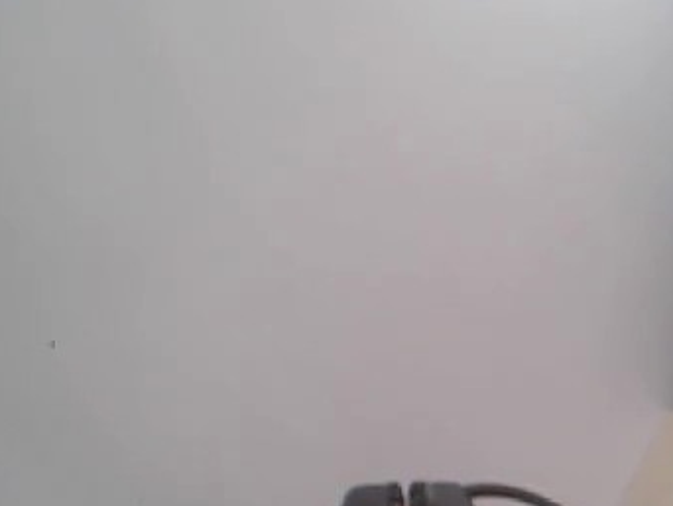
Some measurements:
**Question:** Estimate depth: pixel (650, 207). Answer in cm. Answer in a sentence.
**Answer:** From the lens, pixel (650, 207) is about 112.9 centimeters away.

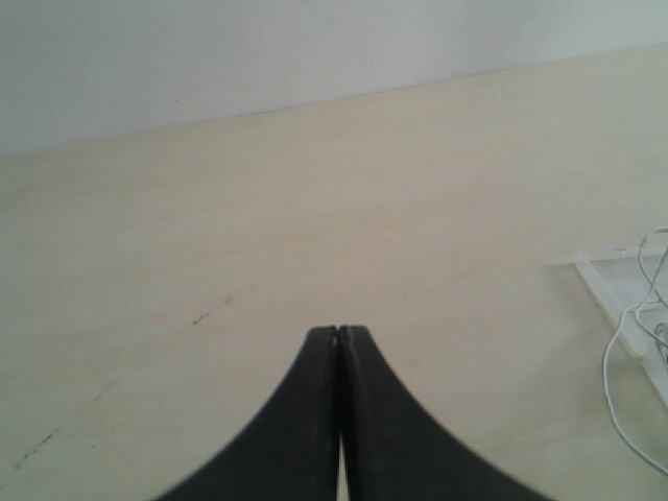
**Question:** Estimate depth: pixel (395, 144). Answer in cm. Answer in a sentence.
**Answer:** From the lens, pixel (395, 144) is about 56.2 centimeters away.

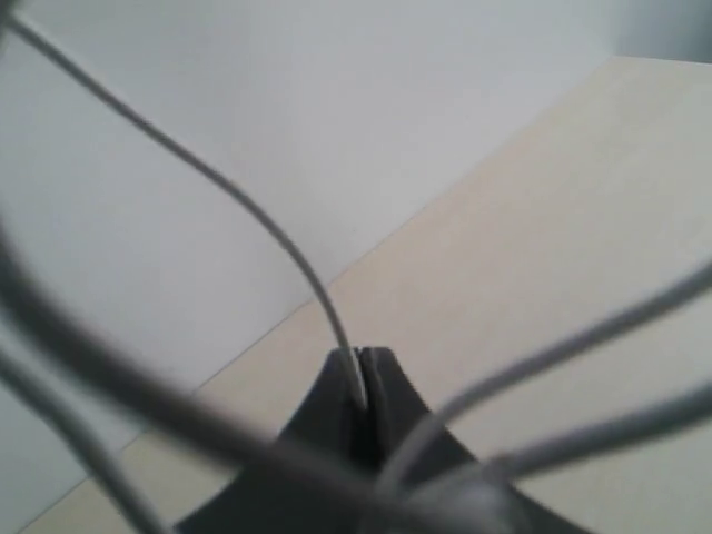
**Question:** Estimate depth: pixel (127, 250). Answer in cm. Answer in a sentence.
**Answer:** From the lens, pixel (127, 250) is about 47.1 centimeters away.

